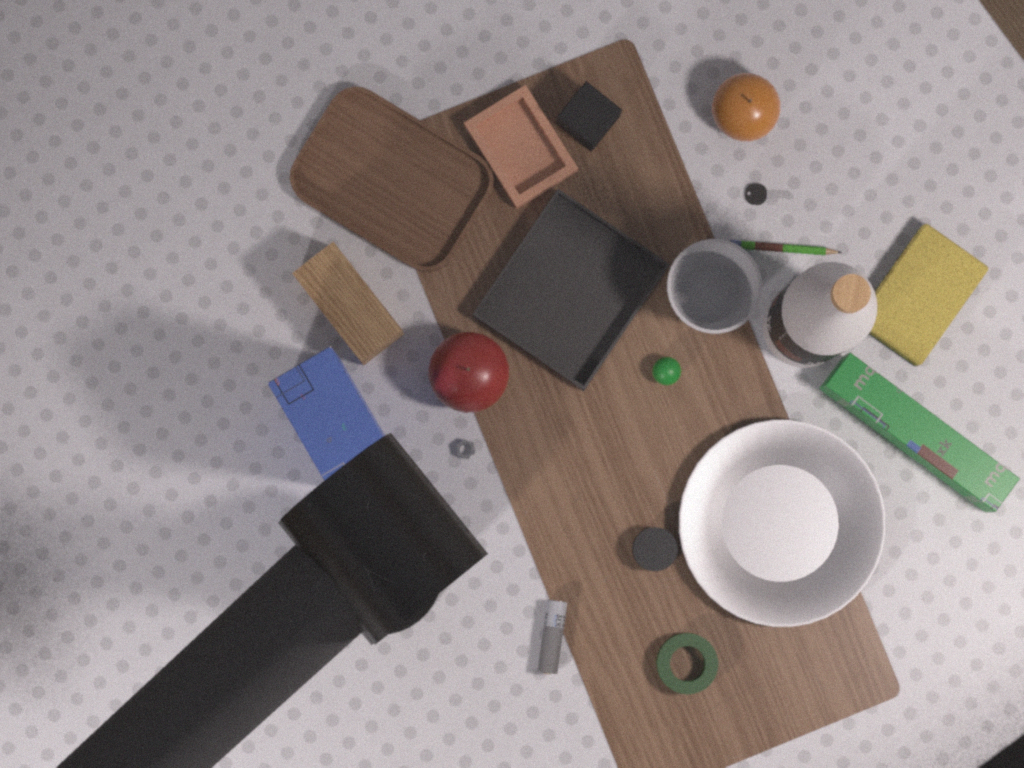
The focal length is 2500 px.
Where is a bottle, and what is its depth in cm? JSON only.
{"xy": [820, 315], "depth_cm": 205.1}
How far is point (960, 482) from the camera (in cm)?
222.6
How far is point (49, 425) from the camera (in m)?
2.267
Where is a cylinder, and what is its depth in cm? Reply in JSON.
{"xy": [654, 549], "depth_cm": 224.3}
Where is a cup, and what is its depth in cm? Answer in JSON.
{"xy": [714, 286], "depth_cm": 227.7}
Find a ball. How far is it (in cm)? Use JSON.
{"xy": [666, 371], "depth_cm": 224.9}
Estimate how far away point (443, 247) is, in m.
2.278
